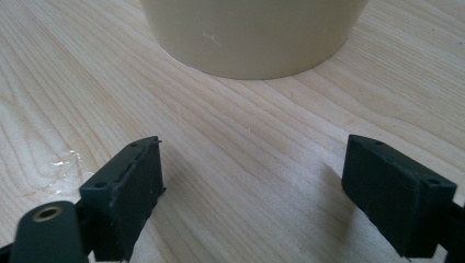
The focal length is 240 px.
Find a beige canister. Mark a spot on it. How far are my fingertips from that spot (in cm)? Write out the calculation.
Where the fingertips would meet: at (251, 145), depth ≈ 11.2 cm
Beige canister: at (252, 33), depth ≈ 10.3 cm
Ahead = object depth - fingertip depth = 10.3 - 11.2 = -0.9 cm
Right of the fingertips ≈ 0.0 cm
Down from the fingertips ≈ -4.9 cm
Distance = sqrt(ahead^2 + right^2 + down^2) = sqrt((-0.9)^2 + 0.0^2 + (-4.9)^2) = 5.0 cm
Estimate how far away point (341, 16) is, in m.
0.110
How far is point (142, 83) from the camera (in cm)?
12.9
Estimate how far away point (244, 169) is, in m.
0.106
